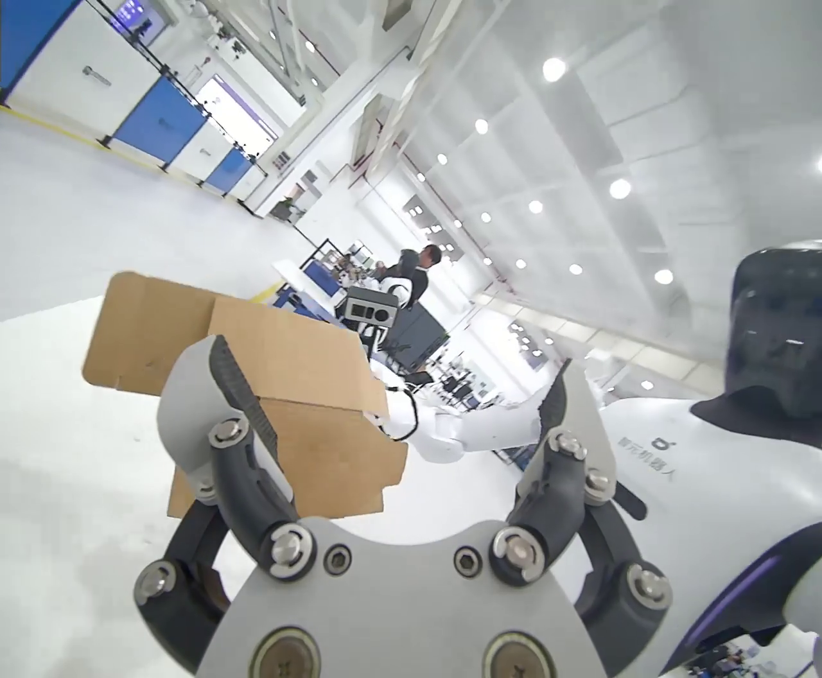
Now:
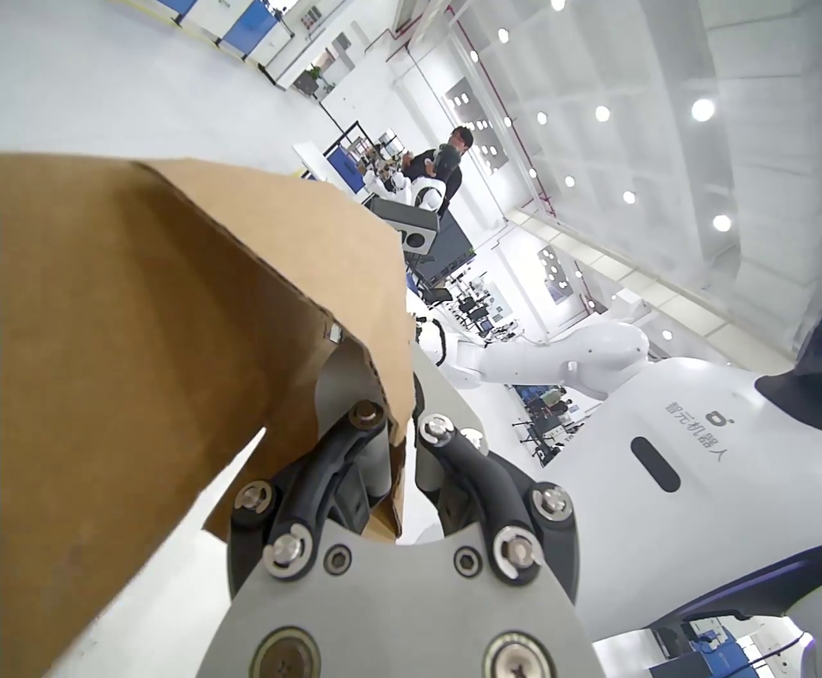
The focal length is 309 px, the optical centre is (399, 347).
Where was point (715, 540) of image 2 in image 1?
[691, 558]
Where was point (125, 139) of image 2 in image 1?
[117, 269]
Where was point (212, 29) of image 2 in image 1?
[195, 173]
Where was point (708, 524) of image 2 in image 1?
[680, 545]
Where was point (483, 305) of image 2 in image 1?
[466, 383]
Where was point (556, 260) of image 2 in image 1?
[526, 332]
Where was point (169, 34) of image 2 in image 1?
[156, 180]
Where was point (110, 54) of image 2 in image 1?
[103, 198]
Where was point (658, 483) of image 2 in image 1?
[630, 514]
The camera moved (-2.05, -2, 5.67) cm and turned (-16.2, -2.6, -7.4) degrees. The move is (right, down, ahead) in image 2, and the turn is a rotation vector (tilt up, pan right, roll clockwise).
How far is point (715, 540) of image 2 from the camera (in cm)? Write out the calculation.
Same point in image 1: (691, 558)
Lens distortion: too large to triangulate
Depth ≈ 26.7 cm
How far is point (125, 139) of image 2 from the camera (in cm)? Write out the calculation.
Same point in image 1: (117, 269)
Lens distortion: too large to triangulate
Depth ≈ 164.2 cm
